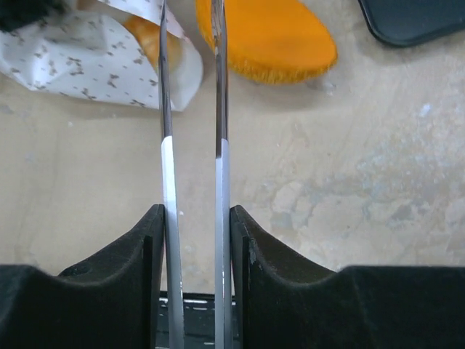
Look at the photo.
(1) How far in the gripper's pointing direction does the paper at pixel (73, 56) lie beyond the fingertips?
Solution: around 26.4 centimetres
(2) Determine if the paper at pixel (73, 56) is positioned left of the end effector. Reply YES or NO.
Solution: YES
